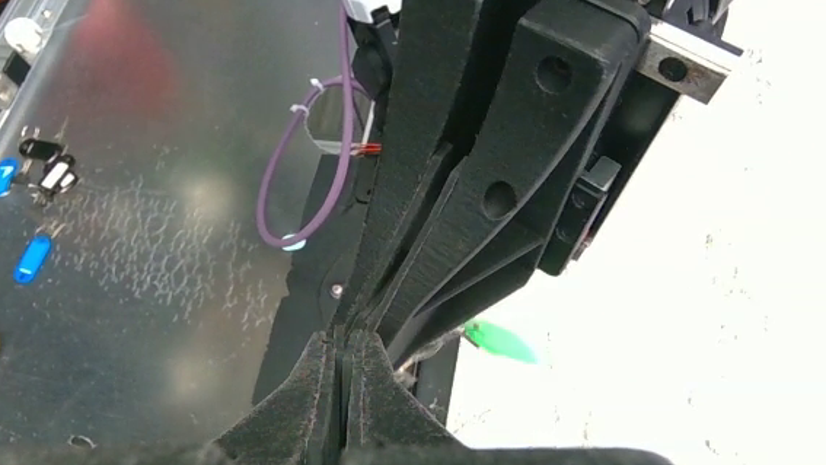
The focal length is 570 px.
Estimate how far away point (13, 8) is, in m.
0.707
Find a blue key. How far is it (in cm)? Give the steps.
Position in the image: (32, 258)
Endpoints: (19, 283), (46, 236)
Size in the image = √((46 - 19)² + (283 - 236)²) = 54 px
Physical size ≈ 5.1 cm
Depth = focal length × physical size / size in the image = 570 × 5.1 / 54 = 53.8 cm
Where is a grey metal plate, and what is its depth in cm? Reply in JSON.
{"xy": [185, 50], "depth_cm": 63.5}
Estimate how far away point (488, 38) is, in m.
0.129
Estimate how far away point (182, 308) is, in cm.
50.6
